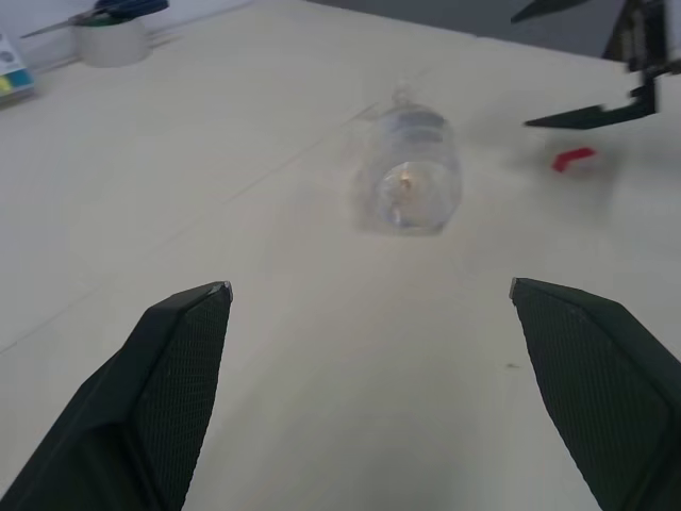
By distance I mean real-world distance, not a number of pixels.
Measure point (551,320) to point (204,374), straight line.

7.0cm.

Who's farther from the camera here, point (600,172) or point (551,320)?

Point (600,172).

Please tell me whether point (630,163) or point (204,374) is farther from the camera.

Point (630,163).

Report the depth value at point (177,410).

6.9cm.

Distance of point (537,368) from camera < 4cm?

No.

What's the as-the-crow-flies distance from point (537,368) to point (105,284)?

26.1cm.

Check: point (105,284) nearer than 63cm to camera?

Yes.

